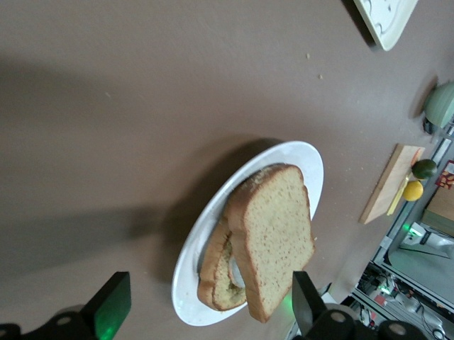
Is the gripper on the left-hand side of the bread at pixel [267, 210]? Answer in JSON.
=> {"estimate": true}
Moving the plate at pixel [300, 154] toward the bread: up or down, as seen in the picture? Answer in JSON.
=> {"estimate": "down"}
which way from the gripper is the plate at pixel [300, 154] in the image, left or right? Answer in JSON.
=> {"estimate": "right"}
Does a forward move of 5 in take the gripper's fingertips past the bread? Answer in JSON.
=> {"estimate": true}
